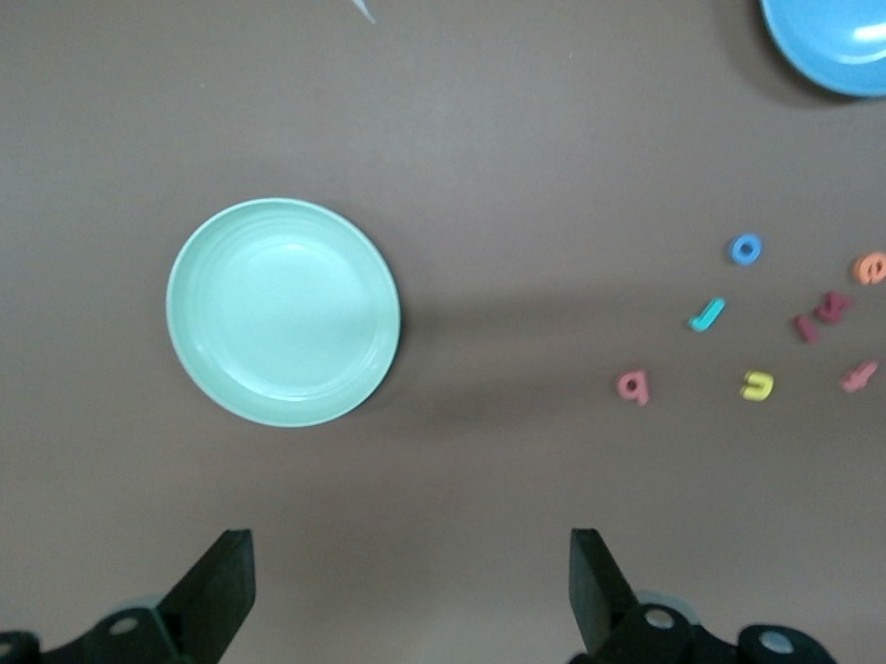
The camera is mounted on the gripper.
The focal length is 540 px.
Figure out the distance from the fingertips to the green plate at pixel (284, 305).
From the end effector fingertips to the green plate it is 35.0cm.

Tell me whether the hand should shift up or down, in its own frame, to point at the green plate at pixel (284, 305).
To aim directly at the green plate at pixel (284, 305), the end effector must shift, in its own frame, up.

